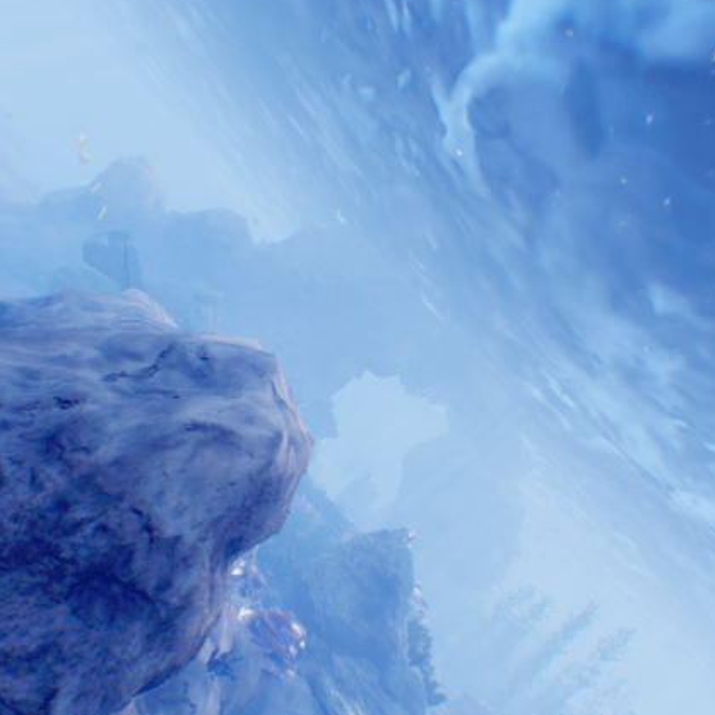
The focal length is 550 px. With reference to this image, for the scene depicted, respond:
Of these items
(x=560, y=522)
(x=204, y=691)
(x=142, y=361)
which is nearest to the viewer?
(x=142, y=361)

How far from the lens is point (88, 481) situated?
4651mm

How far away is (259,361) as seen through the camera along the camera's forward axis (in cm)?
706

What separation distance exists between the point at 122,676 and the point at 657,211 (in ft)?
37.0

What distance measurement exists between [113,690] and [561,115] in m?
11.5

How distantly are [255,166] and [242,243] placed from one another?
15.0m

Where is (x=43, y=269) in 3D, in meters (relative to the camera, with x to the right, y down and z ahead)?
(-14.22, -3.92, 24.15)

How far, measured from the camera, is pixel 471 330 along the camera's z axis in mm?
27079

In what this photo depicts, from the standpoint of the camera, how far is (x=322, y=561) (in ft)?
50.9

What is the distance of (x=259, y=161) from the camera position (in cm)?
3795

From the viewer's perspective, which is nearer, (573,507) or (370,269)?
(370,269)

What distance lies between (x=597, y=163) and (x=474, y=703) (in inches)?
737

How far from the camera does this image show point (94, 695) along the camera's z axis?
447 cm

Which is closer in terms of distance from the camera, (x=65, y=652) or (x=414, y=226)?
(x=65, y=652)

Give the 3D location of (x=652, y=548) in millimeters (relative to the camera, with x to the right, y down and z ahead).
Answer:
(16079, 10552, 30505)

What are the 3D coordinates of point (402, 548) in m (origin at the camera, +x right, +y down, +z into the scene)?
(1.24, 5.42, 15.28)

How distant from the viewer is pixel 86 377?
5637 millimetres

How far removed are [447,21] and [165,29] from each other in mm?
26229

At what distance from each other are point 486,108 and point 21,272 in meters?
21.2

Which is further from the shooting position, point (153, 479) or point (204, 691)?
point (204, 691)

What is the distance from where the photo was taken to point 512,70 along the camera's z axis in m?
11.1

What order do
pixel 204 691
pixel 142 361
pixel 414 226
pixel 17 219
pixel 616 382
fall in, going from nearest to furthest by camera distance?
pixel 142 361 < pixel 204 691 < pixel 616 382 < pixel 414 226 < pixel 17 219

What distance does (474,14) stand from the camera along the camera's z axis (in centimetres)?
1073
